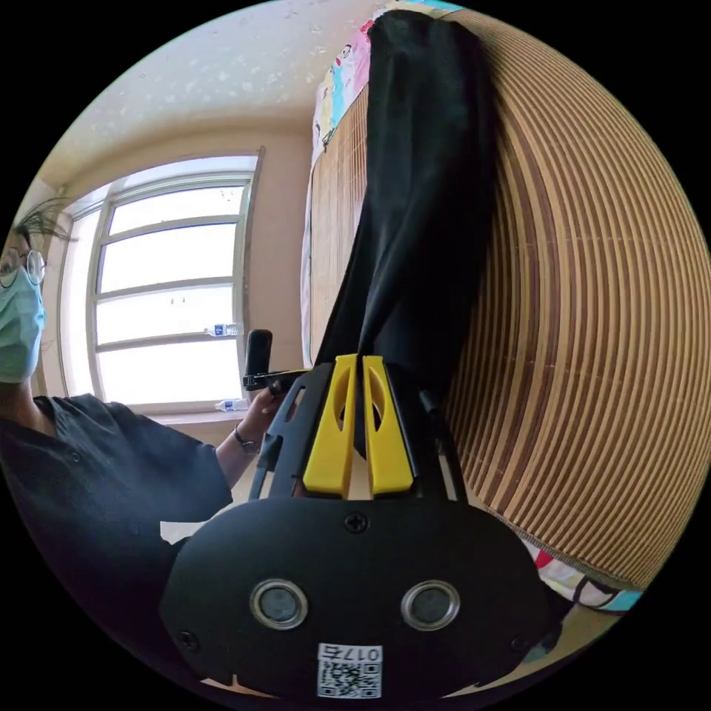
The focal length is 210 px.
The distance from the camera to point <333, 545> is 4 cm.
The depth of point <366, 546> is 4 cm.
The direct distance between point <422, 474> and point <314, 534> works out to 4 cm.
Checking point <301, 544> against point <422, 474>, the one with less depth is point <301, 544>.
